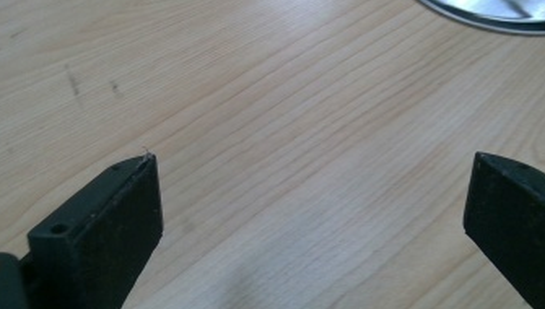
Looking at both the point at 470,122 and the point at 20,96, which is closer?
the point at 470,122

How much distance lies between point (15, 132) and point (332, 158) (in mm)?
176

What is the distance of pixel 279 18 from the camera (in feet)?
0.725

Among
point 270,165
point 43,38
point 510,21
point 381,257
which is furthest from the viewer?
point 43,38

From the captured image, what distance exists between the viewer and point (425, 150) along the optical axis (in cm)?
16.5

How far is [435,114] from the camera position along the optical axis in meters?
0.174

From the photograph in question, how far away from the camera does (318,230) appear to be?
15.2 cm

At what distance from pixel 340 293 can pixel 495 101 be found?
4.82 inches

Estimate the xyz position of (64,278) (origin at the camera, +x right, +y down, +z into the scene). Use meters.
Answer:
(-0.036, 0.022, 0.062)

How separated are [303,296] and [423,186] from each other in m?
0.071

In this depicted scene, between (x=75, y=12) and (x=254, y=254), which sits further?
(x=75, y=12)

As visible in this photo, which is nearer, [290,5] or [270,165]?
[270,165]

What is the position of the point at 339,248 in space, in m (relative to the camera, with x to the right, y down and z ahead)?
(0.028, 0.039, 0.147)

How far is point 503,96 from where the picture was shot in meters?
0.175

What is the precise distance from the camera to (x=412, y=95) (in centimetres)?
18.2

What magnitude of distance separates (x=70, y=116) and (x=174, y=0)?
10.5 centimetres

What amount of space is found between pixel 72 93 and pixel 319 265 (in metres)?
0.171

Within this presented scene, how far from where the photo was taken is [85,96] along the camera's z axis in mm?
205

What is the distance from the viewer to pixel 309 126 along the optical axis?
7.04 inches

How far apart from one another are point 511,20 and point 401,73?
0.242ft

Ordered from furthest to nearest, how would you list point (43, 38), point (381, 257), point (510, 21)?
1. point (43, 38)
2. point (510, 21)
3. point (381, 257)

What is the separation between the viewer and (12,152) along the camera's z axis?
19.1 cm

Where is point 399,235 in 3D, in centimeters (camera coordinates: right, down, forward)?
(5.3, 3.4, 14.7)
